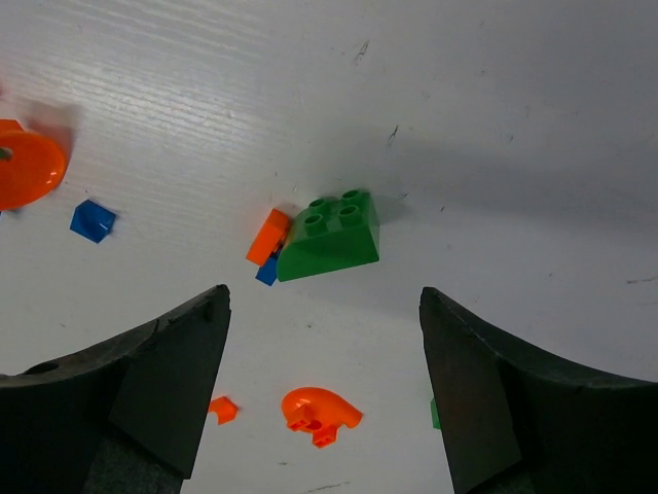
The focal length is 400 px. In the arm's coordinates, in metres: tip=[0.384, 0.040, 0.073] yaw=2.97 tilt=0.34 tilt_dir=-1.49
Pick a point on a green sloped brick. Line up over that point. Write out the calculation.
Green sloped brick: at (331, 237)
Spot straight below the gripper: (330, 253)
Error right in the image ≈ 0.001 m
Error up in the image ≈ 0.007 m
Image right, in the arm's axes = (cos(yaw), sin(yaw)) = (cos(2.97), sin(2.97)) = (-0.985, 0.171)
Image up, in the arm's axes = (-sin(yaw), cos(yaw)) = (-0.171, -0.985)
Move = error right × image right + error up × image up = 0.001 × (-0.985, 0.171) + 0.007 × (-0.171, -0.985) = (-0.002, -0.007) m
Goal = tip + move = (0.384, 0.040) + (-0.002, -0.007) = (0.382, 0.033) m
Distance to move = √((-0.002)² + (-0.007)²) = 0.007 m
Lined up before moving (within 0.02 m)? 0.007 < 0.02, so yes
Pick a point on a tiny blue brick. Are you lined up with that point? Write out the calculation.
Tiny blue brick: at (94, 220)
Spot straight below the gripper: (330, 253)
Error right in the image ≈ -0.126 m
Error up in the image ≈ -0.004 m
Image right, in the arm's axes = (cos(yaw), sin(yaw)) = (cos(2.97), sin(2.97)) = (-0.985, 0.171)
Image up, in the arm's axes = (-sin(yaw), cos(yaw)) = (-0.171, -0.985)
Move = error right × image right + error up × image up = -0.126 × (-0.985, 0.171) + (-0.004) × (-0.171, -0.985) = (0.125, -0.018) m
Goal = tip + move = (0.384, 0.040) + (0.125, -0.018) = (0.509, 0.022) m
Distance to move = √(0.125² + (-0.018)²) = 0.126 m
Lined up (within 0.02 m)? 0.126 ≥ 0.02, so no
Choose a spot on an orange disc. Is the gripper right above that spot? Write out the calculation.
Orange disc: at (26, 166)
Spot straight below the gripper: (330, 253)
Error right in the image ≈ -0.148 m
Error up in the image ≈ 0.027 m
Image right, in the arm's axes = (cos(yaw), sin(yaw)) = (cos(2.97), sin(2.97)) = (-0.985, 0.171)
Image up, in the arm's axes = (-sin(yaw), cos(yaw)) = (-0.171, -0.985)
Move = error right × image right + error up × image up = -0.148 × (-0.985, 0.171) + 0.027 × (-0.171, -0.985) = (0.141, -0.052) m
Goal = tip + move = (0.384, 0.040) + (0.141, -0.052) = (0.525, -0.012) m
Distance to move = √(0.141² + (-0.052)²) = 0.150 m
Lined up (within 0.02 m)? 0.150 ≥ 0.02, so no
